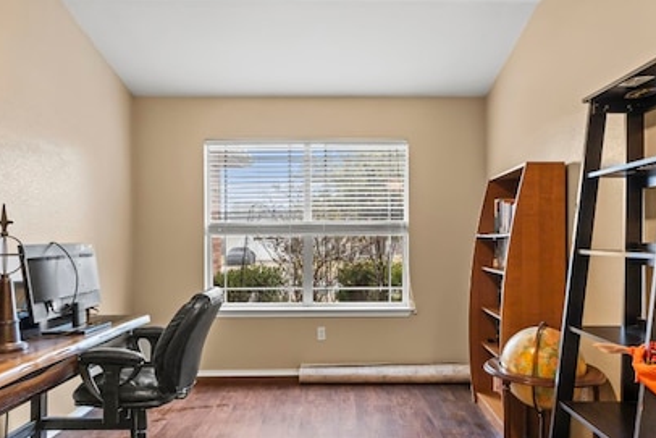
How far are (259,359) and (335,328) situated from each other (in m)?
0.71

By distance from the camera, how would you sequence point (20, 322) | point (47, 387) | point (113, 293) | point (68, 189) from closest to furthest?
point (47, 387) → point (20, 322) → point (68, 189) → point (113, 293)

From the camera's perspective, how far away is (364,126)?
4683mm

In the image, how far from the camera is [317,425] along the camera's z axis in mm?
3439

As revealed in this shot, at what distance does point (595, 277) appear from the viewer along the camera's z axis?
2.71 meters

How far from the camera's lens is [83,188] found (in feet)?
12.3

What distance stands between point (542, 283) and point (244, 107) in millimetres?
2903

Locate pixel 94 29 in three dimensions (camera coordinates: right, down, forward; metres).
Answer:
(-1.64, -1.32, 3.81)

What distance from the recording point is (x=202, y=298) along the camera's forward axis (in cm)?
251

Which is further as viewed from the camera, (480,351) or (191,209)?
(191,209)

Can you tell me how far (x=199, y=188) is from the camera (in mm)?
4661

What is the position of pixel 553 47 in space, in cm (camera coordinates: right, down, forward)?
(137, -104, 323)

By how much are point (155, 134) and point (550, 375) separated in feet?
12.1

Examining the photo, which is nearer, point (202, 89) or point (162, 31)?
point (162, 31)

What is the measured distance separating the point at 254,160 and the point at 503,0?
237 cm

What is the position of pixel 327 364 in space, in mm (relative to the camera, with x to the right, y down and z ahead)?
(-5, 1268, 4539)

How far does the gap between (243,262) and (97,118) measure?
1.65m

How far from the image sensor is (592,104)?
7.52 feet

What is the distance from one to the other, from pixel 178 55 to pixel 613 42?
116 inches

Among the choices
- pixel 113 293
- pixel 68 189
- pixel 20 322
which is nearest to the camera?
pixel 20 322

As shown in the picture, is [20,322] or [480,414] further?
[480,414]

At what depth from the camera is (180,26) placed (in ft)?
12.3

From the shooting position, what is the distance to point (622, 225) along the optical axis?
96.1 inches
